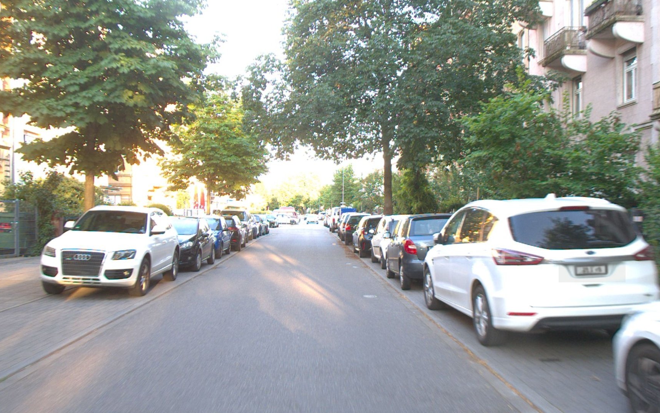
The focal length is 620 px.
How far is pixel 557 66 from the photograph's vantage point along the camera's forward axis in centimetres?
2762

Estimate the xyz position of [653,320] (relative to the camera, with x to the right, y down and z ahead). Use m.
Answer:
(2.25, 0.76, 4.31)

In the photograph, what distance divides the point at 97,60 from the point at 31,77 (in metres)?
1.57

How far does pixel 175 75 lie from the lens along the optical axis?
15.2 meters

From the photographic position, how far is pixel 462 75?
963 inches

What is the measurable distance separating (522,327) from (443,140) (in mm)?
20584

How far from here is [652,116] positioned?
19497mm

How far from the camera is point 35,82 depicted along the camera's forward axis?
637 inches

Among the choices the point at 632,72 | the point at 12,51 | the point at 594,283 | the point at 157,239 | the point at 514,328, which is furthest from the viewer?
the point at 632,72

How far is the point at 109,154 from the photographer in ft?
51.2

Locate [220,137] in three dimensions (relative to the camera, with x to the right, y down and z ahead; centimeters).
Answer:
(-612, -367, 3447)

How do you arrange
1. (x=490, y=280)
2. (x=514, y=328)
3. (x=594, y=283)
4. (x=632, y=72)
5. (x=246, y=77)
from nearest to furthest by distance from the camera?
(x=594, y=283)
(x=514, y=328)
(x=490, y=280)
(x=632, y=72)
(x=246, y=77)

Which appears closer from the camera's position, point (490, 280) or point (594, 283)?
point (594, 283)

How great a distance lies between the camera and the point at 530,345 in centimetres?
702

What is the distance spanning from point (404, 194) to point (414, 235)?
20.2m

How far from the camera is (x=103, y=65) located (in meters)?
14.5

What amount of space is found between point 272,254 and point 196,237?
7.13m

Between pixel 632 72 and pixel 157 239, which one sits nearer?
pixel 157 239

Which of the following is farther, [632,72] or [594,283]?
[632,72]

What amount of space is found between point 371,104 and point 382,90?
3.06 metres

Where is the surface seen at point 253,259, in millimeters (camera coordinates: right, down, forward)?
(-2723, 1804, 21864)

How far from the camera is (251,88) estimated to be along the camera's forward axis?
79.7 ft

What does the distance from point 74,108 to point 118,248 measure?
174 inches
